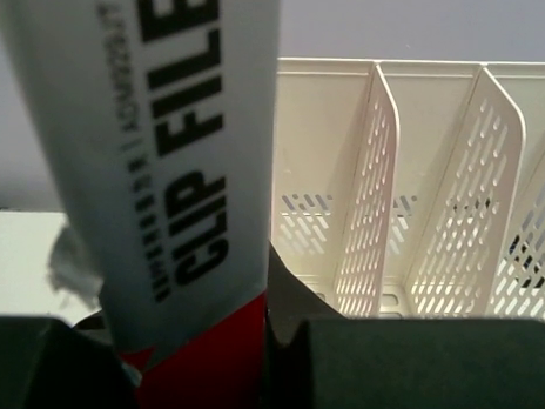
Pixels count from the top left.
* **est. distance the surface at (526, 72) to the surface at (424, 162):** 4.1 inches
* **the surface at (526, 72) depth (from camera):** 13.9 inches
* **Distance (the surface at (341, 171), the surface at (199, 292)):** 14.2 inches
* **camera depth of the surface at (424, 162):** 16.2 inches
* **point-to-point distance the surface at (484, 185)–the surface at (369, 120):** 3.9 inches
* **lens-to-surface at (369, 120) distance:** 14.4 inches
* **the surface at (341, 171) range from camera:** 16.4 inches
